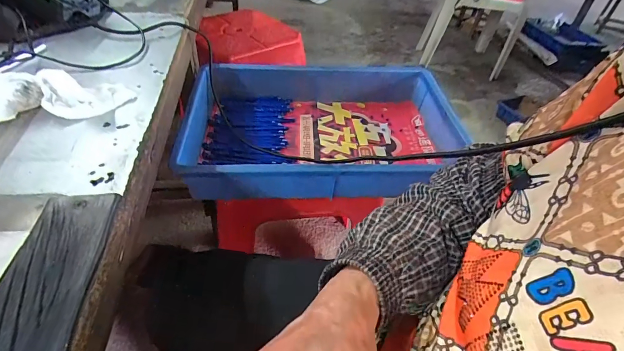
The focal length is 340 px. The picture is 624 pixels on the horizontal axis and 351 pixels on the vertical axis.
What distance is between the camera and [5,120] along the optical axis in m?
0.336

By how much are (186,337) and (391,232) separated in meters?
0.760

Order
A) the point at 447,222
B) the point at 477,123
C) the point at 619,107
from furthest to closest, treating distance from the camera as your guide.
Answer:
the point at 477,123
the point at 447,222
the point at 619,107

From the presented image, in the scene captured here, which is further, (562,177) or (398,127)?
(398,127)

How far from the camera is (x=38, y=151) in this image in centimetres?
30.7

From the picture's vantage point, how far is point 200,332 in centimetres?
83.7

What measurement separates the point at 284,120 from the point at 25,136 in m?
0.395

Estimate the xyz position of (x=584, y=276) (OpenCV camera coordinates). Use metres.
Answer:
(0.121, 0.045, 0.151)

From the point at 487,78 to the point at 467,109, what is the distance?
1.344ft

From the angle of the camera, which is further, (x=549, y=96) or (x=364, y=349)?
(x=549, y=96)

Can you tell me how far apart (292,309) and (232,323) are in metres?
0.156

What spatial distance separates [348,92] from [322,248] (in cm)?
50.6

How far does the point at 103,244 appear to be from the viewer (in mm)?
235

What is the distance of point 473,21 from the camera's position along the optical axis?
2.497 m

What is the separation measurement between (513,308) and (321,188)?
32.9 centimetres

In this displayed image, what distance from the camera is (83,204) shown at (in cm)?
25.0

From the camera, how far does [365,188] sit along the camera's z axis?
1.607 ft

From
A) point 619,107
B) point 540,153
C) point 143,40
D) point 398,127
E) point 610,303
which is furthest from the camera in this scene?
point 398,127

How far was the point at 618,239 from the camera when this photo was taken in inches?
5.84

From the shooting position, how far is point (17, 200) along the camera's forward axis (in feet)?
0.862

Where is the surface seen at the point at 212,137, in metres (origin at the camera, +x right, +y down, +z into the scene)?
(-0.174, -0.067, 0.594)

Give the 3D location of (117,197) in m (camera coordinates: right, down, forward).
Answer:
(-0.150, 0.017, 0.261)

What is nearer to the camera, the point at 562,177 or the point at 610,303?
the point at 610,303
